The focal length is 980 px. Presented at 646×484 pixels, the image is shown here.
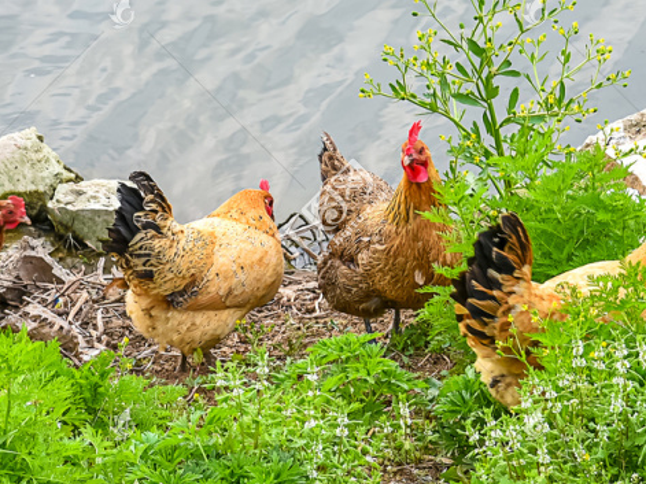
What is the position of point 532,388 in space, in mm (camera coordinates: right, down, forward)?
(652, 455, 3058)

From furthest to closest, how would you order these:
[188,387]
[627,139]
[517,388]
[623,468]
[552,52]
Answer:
[552,52], [627,139], [188,387], [517,388], [623,468]

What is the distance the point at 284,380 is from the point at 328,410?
330 millimetres

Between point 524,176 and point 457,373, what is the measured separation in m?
0.94

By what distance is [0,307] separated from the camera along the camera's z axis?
18.9 feet

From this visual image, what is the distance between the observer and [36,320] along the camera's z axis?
17.5ft

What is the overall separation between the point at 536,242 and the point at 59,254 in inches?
147

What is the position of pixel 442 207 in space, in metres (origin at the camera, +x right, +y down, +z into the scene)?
(0.55, -0.16, 4.52)

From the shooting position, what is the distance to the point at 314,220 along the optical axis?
6979mm

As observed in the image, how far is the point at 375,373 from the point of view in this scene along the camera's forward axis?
12.6 ft

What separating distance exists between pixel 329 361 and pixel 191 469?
127 centimetres

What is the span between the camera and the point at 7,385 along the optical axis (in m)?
2.78

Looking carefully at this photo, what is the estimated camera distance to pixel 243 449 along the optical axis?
2.90 m

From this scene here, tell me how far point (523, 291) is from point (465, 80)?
1380 millimetres

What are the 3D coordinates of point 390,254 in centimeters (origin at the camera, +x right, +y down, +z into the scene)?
(34, 6, 499)

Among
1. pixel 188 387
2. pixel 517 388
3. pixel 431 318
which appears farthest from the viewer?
pixel 188 387

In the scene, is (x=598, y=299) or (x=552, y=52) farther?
(x=552, y=52)

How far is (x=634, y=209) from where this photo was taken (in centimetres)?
415

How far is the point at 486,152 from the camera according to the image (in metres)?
4.59

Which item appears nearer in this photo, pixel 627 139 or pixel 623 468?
pixel 623 468

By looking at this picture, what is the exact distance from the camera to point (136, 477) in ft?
9.00

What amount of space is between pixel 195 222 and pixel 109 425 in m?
2.52

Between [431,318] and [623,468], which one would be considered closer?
[623,468]
